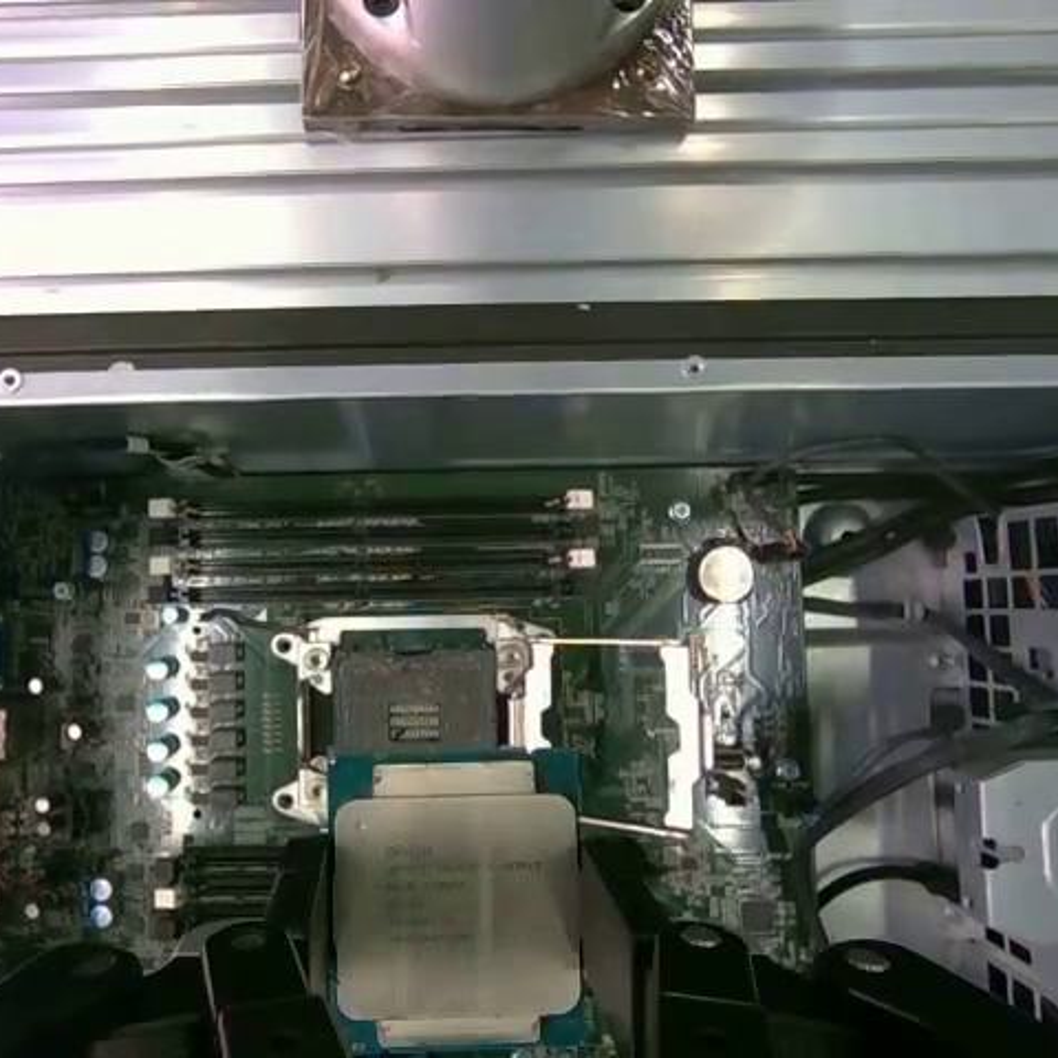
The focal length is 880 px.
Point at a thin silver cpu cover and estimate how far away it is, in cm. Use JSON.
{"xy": [455, 887], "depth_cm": 15.2}
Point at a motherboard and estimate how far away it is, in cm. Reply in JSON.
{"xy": [179, 640], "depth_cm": 32.1}
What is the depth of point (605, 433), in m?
0.269
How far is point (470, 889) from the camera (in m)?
0.152
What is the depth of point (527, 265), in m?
0.351
